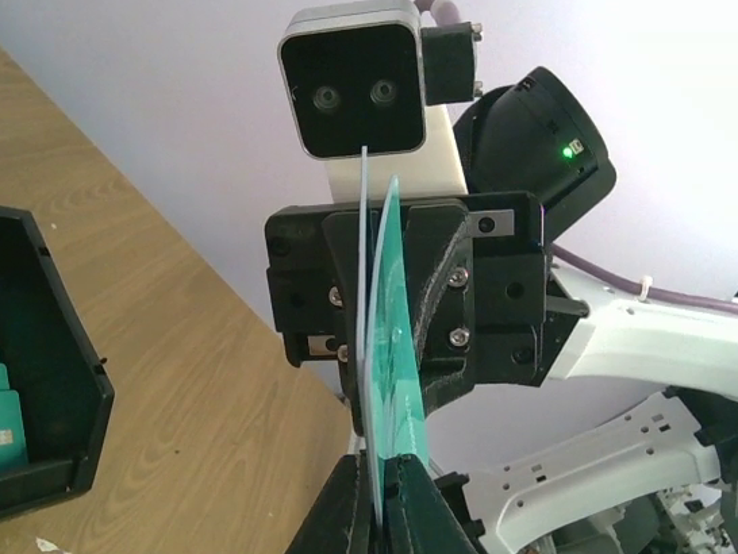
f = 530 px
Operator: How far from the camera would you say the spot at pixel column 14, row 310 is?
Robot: 34.0 cm
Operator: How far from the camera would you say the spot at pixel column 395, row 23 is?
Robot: 15.2 cm
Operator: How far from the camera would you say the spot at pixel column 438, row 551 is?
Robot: 5.9 cm
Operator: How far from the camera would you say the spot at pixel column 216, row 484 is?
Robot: 44.4 cm
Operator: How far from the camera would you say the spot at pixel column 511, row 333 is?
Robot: 18.9 cm
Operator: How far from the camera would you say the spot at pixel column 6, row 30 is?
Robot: 63.4 cm
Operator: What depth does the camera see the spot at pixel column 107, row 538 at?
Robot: 33.9 cm
